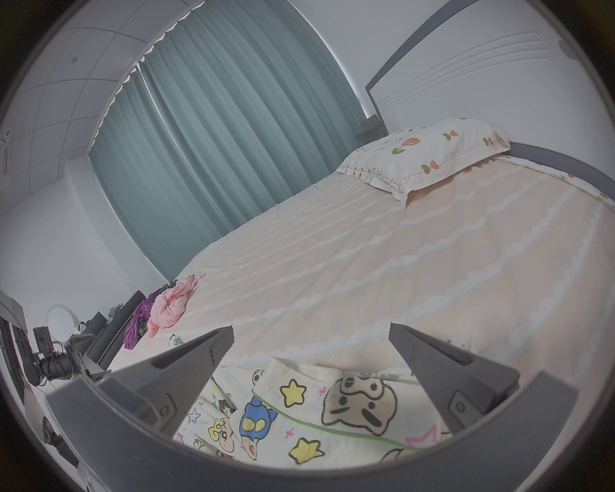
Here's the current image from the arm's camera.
What distance separates the surface at (442, 285) from the surface at (220, 335)? 0.208 m.
From the camera, how far is the surface at (220, 335)? 0.075 m.
please estimate depth for the surface at (318, 163) 1.374 m.
Which one is more distant from the lens: the surface at (442, 285) or the surface at (346, 104)? The surface at (346, 104).
Depth-wise, which is further back, the surface at (178, 296) or the surface at (382, 340)? The surface at (178, 296).
Depth estimate for the surface at (239, 126), please. 1.194 m.
Straight-line distance, the surface at (318, 163) to the surface at (346, 104)? 0.590 m.
Between the surface at (239, 126) and the surface at (178, 296), what's the distance? 1.419 m.
